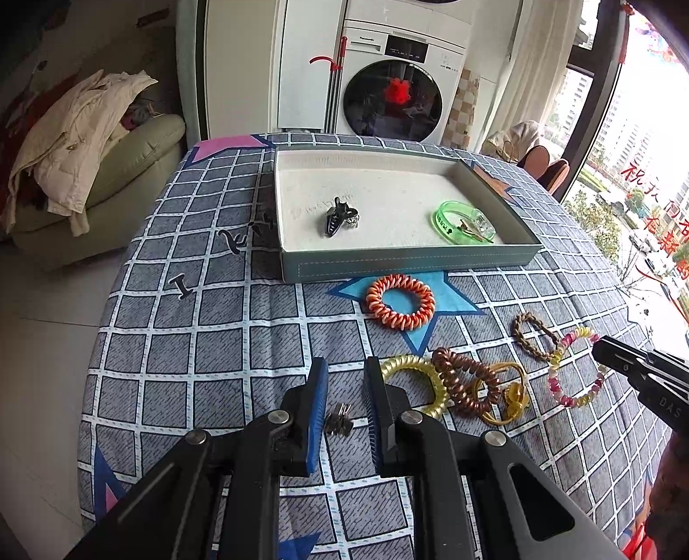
In this image, the depth of the washing machine located at (396,100) is roughly 1093mm.
From the viewpoint of this photo, the grey tray located at (409,263) is 230mm away.
Comparing point (190,504) and the star hair clip located at (338,420), the smaller distance from the camera belongs to point (190,504).
Between point (192,386) and point (435,126), the one closer to the camera is point (192,386).
In this image, the depth of point (535,438) is roughly 147mm.
Point (453,295) is at a depth of 234mm.
Checking point (152,252) against point (288,326), the farther from the camera turns out to be point (152,252).
Measured point to point, the grey tray located at (409,263) and point (453,295) are 52mm apart.
